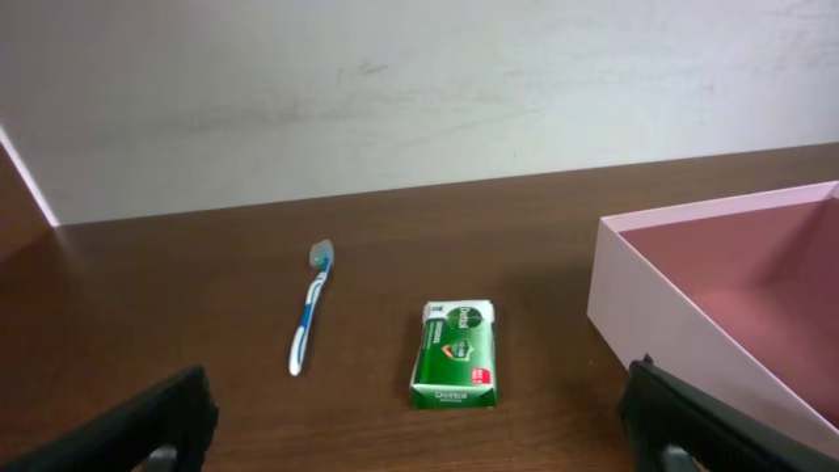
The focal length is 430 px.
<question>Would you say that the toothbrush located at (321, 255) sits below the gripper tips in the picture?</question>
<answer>no</answer>
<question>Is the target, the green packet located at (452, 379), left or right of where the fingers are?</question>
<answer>right</answer>
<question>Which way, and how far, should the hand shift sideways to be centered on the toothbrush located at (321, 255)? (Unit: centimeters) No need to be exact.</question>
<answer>left by 11 cm</answer>
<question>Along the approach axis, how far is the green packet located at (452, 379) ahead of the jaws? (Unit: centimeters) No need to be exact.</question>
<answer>about 14 cm</answer>
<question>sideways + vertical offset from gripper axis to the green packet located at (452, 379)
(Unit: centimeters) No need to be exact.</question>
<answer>right by 2 cm; down by 13 cm</answer>
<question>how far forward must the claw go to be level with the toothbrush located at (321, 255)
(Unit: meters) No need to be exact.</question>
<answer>about 0.34 m</answer>
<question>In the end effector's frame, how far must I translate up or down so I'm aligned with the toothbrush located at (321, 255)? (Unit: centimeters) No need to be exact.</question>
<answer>down by 15 cm</answer>
